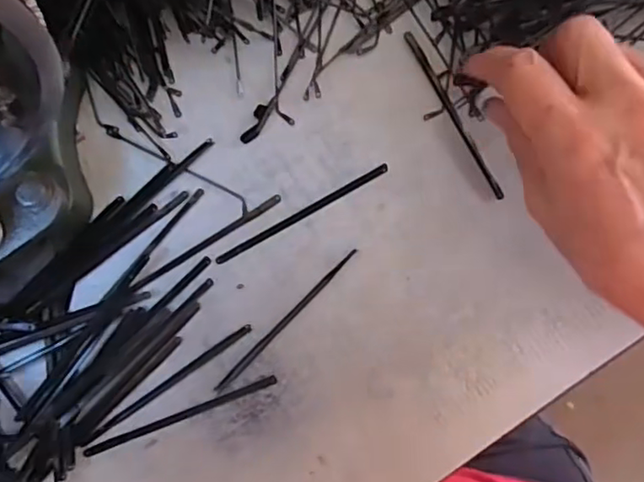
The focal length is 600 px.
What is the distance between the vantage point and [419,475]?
29.1cm

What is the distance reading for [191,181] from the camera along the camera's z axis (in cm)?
31.2

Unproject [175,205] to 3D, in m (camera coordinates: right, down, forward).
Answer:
(-0.075, -0.018, 0.311)

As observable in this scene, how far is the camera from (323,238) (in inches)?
12.10

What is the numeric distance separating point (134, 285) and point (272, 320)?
0.071 m

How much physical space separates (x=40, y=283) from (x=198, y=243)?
0.270 feet

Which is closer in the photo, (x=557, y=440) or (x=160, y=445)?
(x=160, y=445)

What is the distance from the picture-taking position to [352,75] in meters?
0.317

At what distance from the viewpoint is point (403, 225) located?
0.309 meters

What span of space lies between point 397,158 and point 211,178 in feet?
0.319

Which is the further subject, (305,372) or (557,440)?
(557,440)

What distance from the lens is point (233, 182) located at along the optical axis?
1.025 feet

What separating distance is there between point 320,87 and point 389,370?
150 mm

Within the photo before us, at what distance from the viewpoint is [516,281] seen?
1.003 feet

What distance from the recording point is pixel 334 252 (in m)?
0.307

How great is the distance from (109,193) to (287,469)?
167mm

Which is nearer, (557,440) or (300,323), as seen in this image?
(300,323)

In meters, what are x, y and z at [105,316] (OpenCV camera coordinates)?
(-0.108, 0.038, 0.301)

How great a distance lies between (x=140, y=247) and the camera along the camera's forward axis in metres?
0.306

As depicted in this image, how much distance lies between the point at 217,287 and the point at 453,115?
0.151 meters

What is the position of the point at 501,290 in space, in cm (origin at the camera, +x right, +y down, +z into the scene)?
(9.1, 2.5, 30.5)
